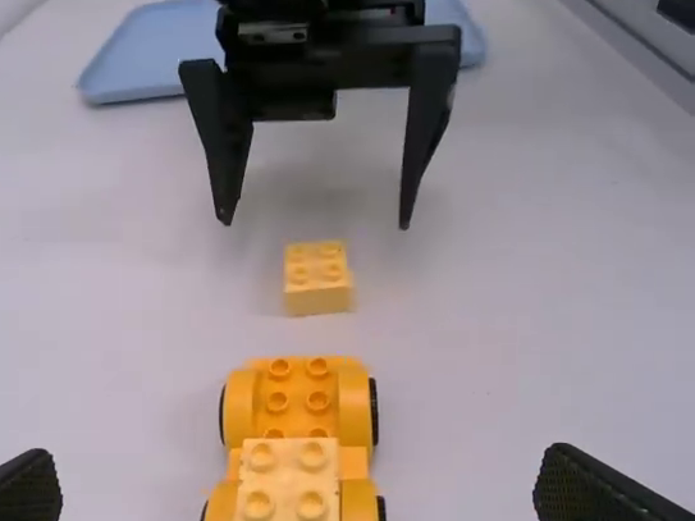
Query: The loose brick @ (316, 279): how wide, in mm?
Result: Around 34 millimetres.
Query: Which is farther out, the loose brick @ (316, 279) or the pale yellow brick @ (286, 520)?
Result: The loose brick.
